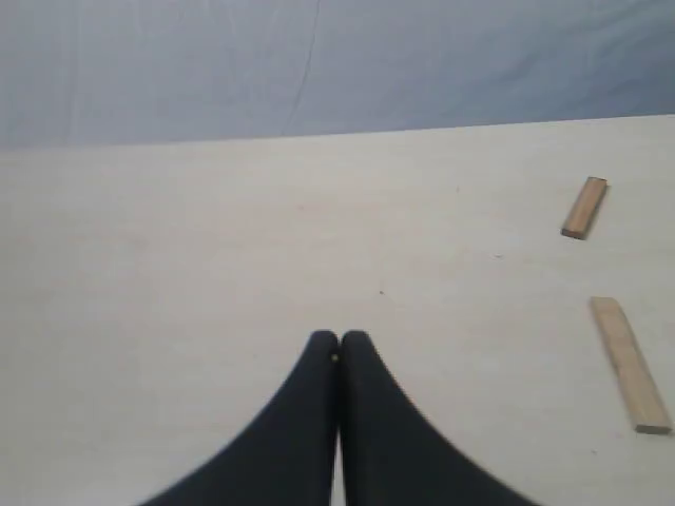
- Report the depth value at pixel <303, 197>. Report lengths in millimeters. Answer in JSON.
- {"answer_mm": 548}
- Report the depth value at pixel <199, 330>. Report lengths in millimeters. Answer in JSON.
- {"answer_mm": 387}
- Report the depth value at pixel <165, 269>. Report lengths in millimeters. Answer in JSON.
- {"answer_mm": 453}
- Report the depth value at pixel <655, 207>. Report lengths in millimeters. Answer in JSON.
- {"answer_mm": 496}
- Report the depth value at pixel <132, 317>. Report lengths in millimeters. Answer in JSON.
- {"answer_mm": 403}
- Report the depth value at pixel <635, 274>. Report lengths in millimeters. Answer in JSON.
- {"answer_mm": 415}
